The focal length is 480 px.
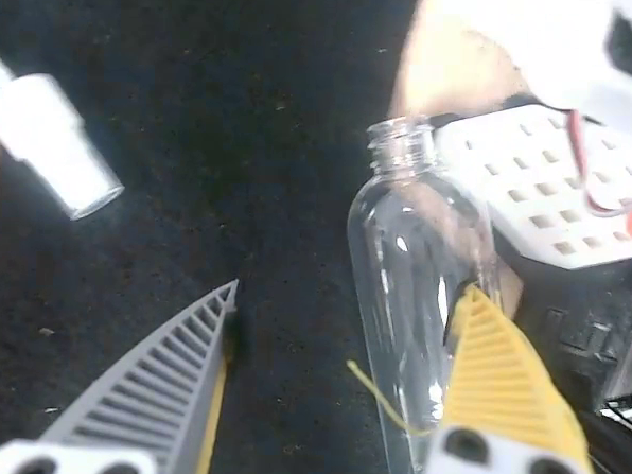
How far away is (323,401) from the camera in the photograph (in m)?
0.178

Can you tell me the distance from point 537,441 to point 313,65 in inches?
5.39

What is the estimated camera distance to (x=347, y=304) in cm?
17.7

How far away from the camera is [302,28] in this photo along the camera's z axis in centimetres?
17.3

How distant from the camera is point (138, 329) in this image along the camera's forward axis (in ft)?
0.581

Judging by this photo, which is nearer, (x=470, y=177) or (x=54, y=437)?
(x=54, y=437)

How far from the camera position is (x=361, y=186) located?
175mm

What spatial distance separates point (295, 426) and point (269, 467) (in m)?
0.018

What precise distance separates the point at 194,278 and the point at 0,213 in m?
0.076

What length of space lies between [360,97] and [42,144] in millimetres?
110

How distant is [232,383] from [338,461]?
0.157ft

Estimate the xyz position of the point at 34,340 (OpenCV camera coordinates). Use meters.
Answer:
(-0.105, 0.039, 0.177)

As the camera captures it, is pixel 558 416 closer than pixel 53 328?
Yes

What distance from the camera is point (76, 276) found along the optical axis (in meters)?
0.176

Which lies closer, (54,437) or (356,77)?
(54,437)

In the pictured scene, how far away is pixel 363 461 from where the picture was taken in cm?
17.9

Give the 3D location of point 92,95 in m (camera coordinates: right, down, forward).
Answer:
(-0.082, -0.052, 0.174)

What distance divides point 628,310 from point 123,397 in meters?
0.178

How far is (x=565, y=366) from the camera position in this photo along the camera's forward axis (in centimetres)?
18.5

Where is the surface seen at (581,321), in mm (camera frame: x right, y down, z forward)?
(98, 31, 184)

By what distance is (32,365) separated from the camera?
0.178 meters
